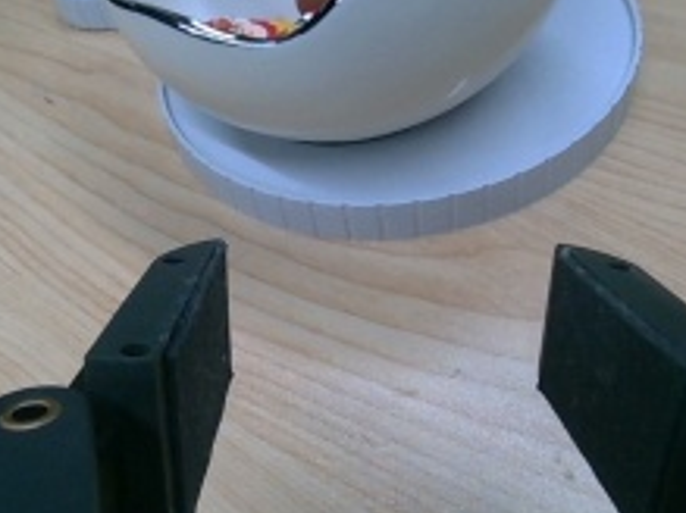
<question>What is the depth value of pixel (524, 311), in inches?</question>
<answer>7.2</answer>
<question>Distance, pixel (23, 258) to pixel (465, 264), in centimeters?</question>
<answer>14.1</answer>
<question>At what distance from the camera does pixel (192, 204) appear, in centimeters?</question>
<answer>22.4</answer>
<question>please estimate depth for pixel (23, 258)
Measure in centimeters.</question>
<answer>21.9</answer>
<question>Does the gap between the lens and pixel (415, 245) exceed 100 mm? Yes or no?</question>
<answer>yes</answer>
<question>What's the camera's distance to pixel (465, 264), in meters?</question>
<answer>0.194</answer>
